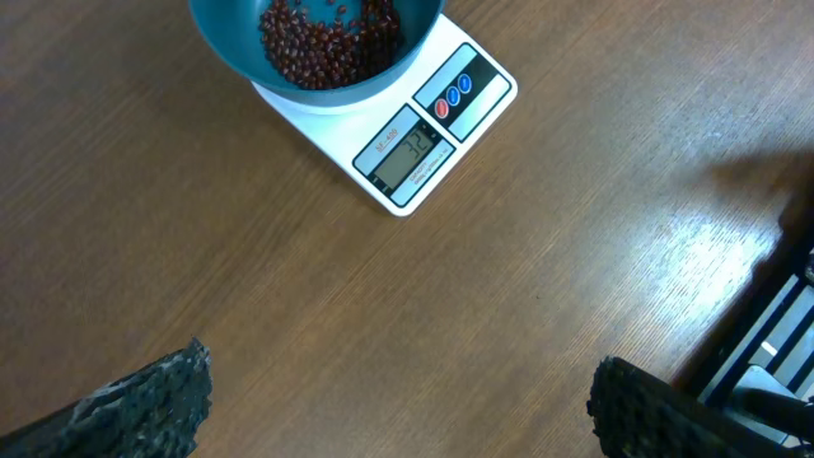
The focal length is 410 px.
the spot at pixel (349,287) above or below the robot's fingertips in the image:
Above
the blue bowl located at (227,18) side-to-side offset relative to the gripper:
Left by 13 cm
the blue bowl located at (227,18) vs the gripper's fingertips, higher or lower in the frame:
Higher
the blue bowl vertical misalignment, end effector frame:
Up by 8 cm
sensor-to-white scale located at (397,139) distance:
33 cm
